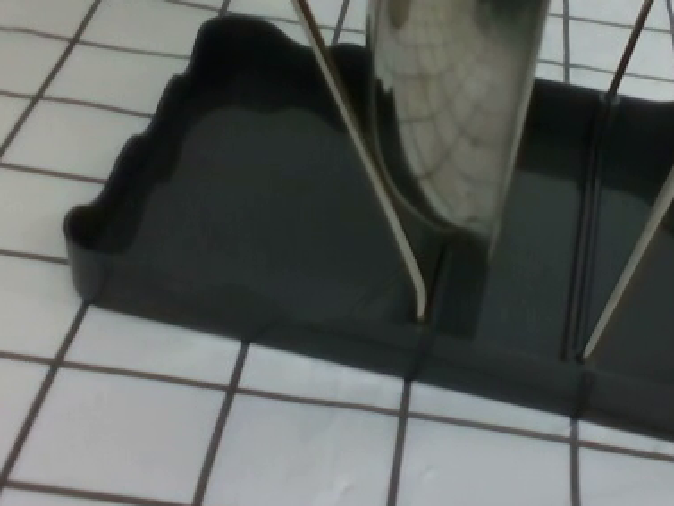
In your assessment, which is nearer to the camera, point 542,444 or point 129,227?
point 542,444

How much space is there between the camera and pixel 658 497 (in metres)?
0.294

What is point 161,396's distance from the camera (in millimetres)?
309

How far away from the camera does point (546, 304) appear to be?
348mm

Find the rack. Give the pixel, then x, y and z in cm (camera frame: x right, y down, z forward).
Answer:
[195,213], at (-4.7, -1.3, 36.6)

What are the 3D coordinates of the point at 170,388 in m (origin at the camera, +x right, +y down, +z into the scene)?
(-0.047, 0.038, 0.311)

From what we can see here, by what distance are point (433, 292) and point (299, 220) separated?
54 millimetres

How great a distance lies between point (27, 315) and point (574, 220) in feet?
0.604

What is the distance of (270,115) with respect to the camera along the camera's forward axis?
0.409m

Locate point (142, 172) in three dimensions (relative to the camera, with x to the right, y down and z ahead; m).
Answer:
(-0.065, -0.027, 0.370)

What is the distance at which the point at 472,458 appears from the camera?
0.300m

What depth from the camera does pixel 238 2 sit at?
0.466 meters

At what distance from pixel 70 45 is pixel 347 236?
14.7 centimetres

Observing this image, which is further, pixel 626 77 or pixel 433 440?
pixel 626 77

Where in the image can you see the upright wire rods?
[322, 63]

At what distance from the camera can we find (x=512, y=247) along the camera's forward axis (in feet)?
1.201

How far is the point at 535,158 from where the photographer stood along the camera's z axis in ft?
1.320

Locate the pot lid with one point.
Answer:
[471, 6]

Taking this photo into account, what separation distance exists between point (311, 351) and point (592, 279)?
0.102 meters

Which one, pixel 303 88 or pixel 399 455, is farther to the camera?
pixel 303 88
